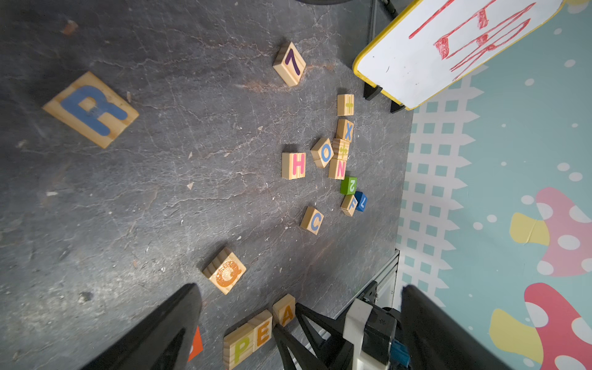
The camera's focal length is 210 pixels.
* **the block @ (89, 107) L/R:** Left
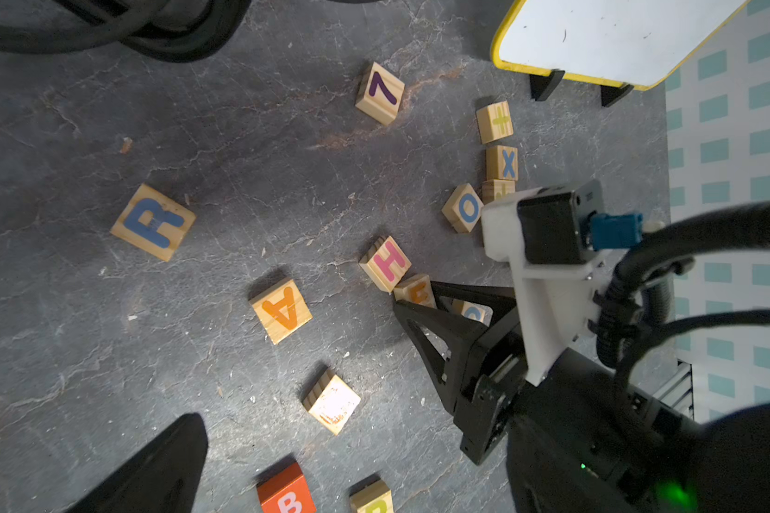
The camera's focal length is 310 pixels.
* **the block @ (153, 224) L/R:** Left
